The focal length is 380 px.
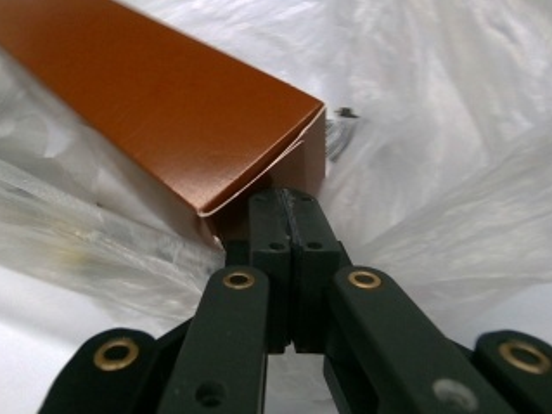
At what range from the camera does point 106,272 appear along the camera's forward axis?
155mm

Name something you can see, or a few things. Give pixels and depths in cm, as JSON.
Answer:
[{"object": "bag", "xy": [487, 224], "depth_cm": 15.1}]

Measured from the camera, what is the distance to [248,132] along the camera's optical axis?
0.097 metres

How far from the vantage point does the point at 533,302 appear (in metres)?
0.125

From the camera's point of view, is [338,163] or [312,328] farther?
[338,163]

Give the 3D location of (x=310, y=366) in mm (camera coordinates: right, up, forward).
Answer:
(9, -44, 105)

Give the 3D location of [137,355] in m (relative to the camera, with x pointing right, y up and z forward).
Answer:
(-0.022, -0.024, 0.058)

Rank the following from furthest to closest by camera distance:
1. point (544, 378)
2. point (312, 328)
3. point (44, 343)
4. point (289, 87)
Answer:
point (44, 343), point (289, 87), point (312, 328), point (544, 378)

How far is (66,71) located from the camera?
0.427ft

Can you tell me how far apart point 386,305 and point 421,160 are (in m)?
0.112

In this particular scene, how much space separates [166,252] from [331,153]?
0.269 ft

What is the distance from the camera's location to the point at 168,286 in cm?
14.4

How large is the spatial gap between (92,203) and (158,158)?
0.089 meters

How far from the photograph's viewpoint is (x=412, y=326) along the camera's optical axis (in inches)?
2.49

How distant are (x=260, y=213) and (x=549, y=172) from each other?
13.0cm

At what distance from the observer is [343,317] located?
0.071m

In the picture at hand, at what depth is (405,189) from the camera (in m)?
0.159

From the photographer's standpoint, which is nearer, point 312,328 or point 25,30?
point 312,328
